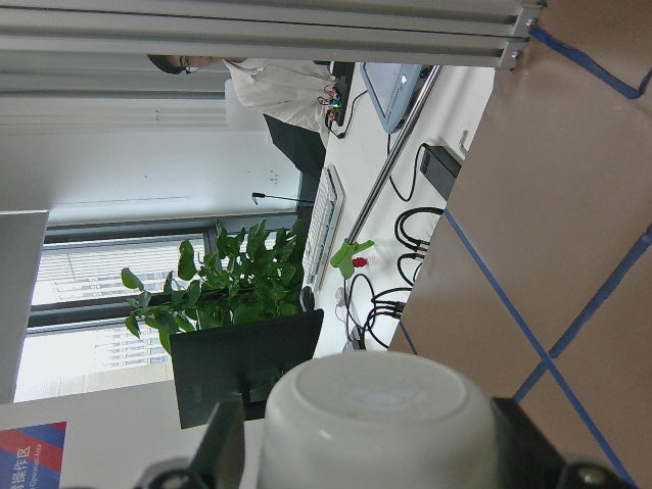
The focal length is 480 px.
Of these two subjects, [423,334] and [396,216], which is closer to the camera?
[423,334]

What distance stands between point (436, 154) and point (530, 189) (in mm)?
277

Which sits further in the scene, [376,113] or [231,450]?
[376,113]

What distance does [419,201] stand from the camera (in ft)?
2.807

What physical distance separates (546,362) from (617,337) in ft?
0.316

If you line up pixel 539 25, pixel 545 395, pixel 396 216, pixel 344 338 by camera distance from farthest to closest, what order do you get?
pixel 344 338
pixel 396 216
pixel 545 395
pixel 539 25

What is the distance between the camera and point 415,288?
73.6 centimetres

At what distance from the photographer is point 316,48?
406 mm

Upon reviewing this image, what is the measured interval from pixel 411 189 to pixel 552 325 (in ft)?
1.499

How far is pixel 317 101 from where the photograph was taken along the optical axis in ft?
5.178

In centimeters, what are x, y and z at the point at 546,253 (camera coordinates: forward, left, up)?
(46.6, -21.6, -0.9)

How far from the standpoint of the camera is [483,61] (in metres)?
0.461

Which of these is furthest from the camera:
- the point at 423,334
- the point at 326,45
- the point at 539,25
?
the point at 423,334

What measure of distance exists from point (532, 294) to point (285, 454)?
420 mm

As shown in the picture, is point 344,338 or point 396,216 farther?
point 344,338

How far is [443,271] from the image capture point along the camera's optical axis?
2.140ft

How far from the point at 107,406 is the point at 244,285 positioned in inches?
41.01

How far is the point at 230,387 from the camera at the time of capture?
3.674 ft

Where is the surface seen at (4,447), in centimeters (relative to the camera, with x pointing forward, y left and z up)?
(222.8, 151.7, -96.1)

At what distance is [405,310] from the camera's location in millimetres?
775

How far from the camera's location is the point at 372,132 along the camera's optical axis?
3.372ft

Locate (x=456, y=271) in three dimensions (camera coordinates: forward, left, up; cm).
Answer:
(62.1, -17.0, -3.5)

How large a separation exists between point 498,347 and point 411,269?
1.046 ft
